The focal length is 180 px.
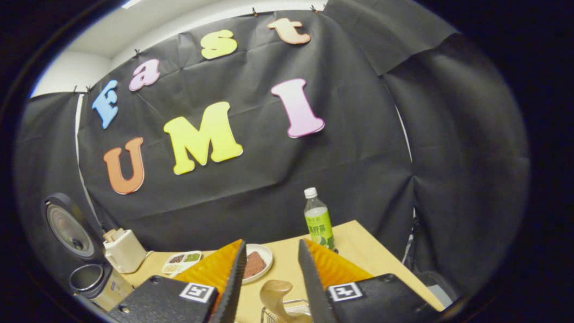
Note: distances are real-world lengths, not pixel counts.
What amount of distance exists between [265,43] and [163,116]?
0.699m

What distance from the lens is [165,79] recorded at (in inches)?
26.87

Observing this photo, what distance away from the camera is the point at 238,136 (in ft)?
2.526

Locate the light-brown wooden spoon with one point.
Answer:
(278, 300)

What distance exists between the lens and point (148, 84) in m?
0.661

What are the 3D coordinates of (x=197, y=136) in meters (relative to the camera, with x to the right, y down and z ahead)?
(-0.424, -0.145, 0.750)

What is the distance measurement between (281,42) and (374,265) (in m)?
1.120

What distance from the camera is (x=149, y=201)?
2.204ft

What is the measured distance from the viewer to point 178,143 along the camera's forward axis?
28.87 inches

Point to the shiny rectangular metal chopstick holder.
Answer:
[265,322]

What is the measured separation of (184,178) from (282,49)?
0.897 m

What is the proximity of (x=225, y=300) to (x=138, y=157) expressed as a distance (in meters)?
0.986

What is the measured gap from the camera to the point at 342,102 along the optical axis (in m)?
0.746

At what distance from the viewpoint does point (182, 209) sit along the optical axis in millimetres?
709

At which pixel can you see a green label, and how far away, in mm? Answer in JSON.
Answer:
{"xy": [319, 221], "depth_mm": 421}

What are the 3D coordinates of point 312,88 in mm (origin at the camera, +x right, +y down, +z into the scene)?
(122, -382, 739)

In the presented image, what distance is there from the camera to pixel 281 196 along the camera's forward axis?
30.37 inches
